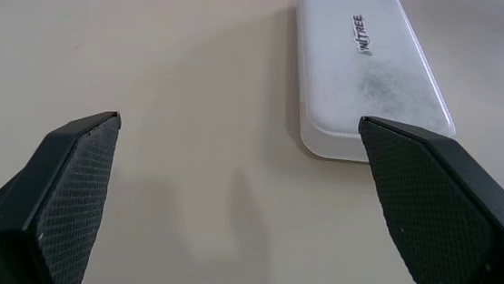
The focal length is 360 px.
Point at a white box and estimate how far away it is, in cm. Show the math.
Location: (362, 60)
Edge pixels: (299, 71), (428, 67)
Apparent size = √((428 − 299)² + (71 − 67)²) = 129 px
Real size ≈ 7.2 cm
Distance = focal length × real size / apparent size = 360 × 7.2 / 129 = 20.1 cm
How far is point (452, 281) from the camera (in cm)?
6.4
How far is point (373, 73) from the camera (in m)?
0.195
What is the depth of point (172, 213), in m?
0.167
